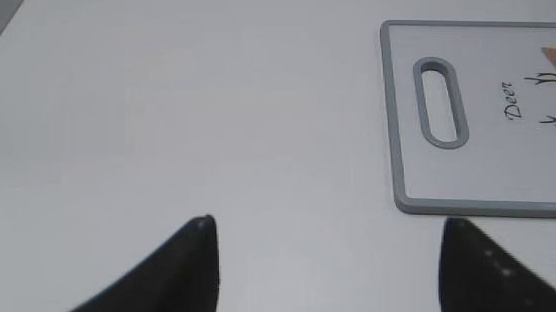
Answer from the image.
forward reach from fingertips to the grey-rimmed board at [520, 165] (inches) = 10
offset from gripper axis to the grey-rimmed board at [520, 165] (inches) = right 6, then down 4
